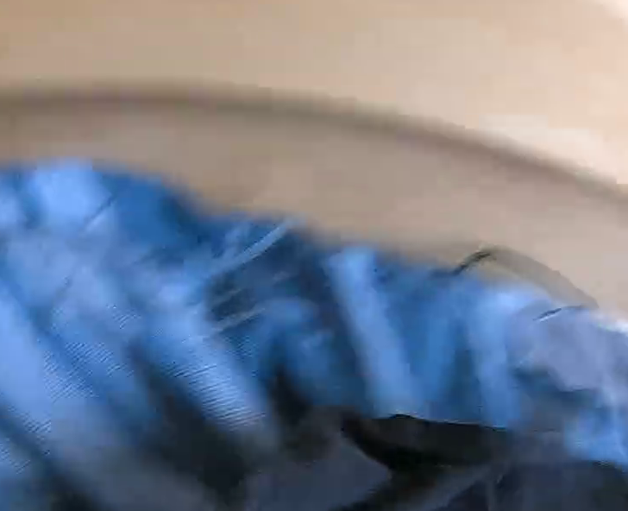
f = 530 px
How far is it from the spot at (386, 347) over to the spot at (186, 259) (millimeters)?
97 millimeters
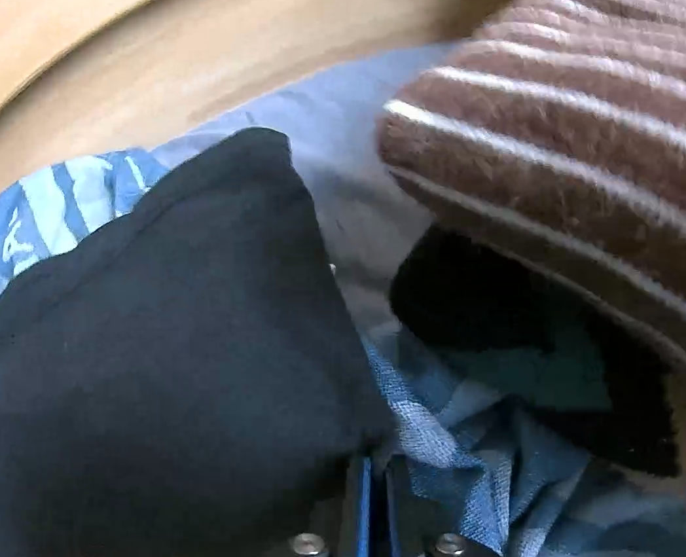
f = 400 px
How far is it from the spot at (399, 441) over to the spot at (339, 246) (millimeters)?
92 millimeters
